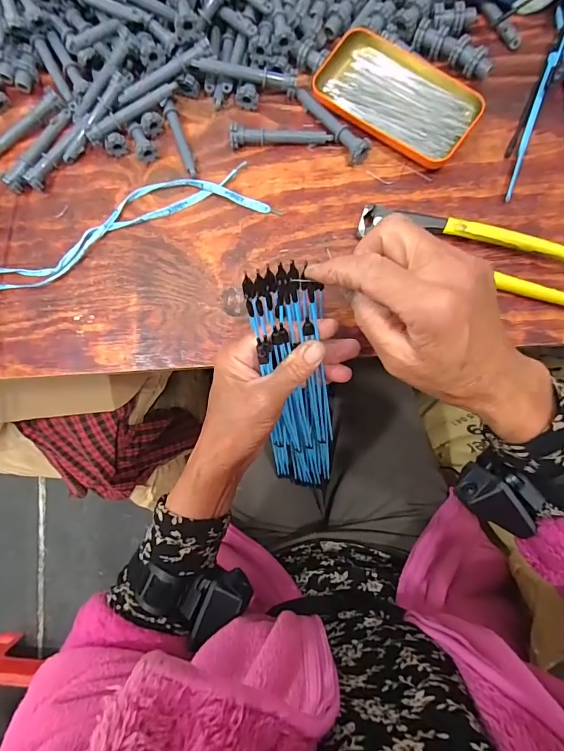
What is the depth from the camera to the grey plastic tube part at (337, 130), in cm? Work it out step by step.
Edge pixels: (299, 87), (362, 160)
Real size across the line of sight ~ 8.9 cm
Size in pixels = sqrt((362 - 299)**2 + (160 - 87)**2) = 96 px
Focal length ~ 410 px
Depth = focal length * real size / size in pixels = 410 * 8.9 / 96 = 38.0 cm
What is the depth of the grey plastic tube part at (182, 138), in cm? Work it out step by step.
Edge pixels: (166, 100), (193, 177)
Real size across the line of sight ~ 7.7 cm
Size in pixels = sqrt((193 - 166)**2 + (177 - 100)**2) = 82 px
Depth = focal length * real size / size in pixels = 410 * 7.7 / 82 = 38.5 cm
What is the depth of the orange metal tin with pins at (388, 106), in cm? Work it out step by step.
Edge pixels: (328, 55), (465, 138)
Real size across the line of sight ~ 14.7 cm
Size in pixels = sqrt((465 - 328)**2 + (138 - 55)**2) = 160 px
Depth = focal length * real size / size in pixels = 410 * 14.7 / 160 = 37.7 cm
